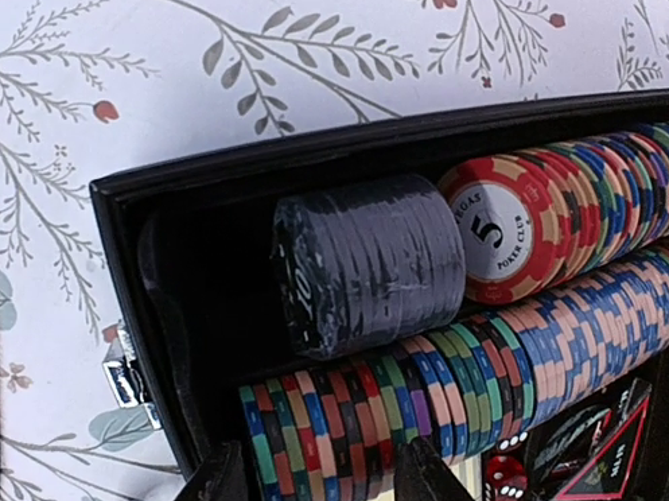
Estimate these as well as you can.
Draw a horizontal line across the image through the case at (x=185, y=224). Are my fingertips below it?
Yes.
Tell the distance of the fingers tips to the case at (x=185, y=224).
Roughly 6.0 cm.
